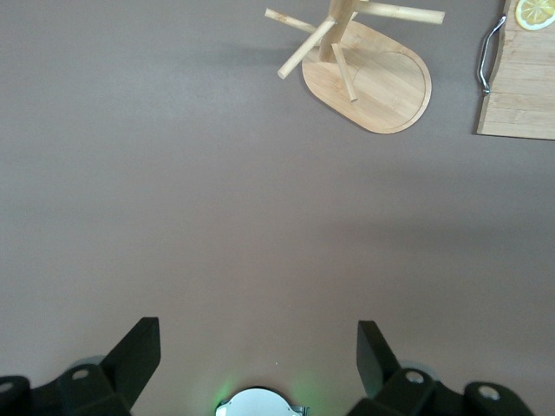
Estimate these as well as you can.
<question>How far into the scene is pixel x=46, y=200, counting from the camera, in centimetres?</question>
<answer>63.9cm</answer>
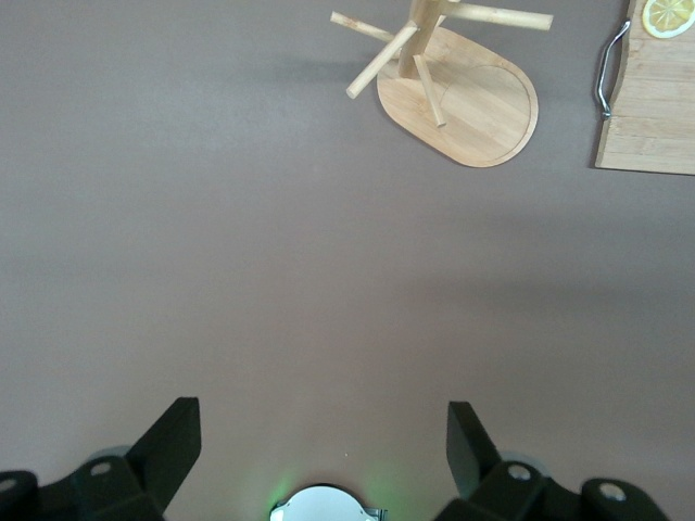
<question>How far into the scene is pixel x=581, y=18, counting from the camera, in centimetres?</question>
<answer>52.2cm</answer>
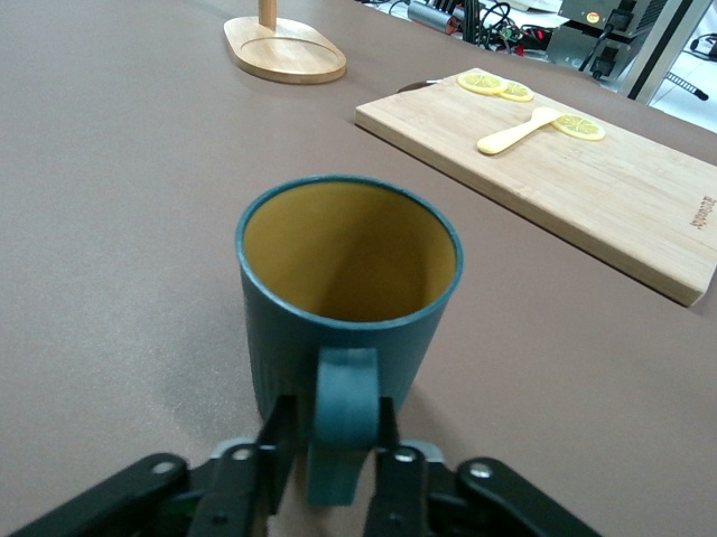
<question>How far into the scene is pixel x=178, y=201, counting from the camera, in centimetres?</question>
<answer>31.2cm</answer>
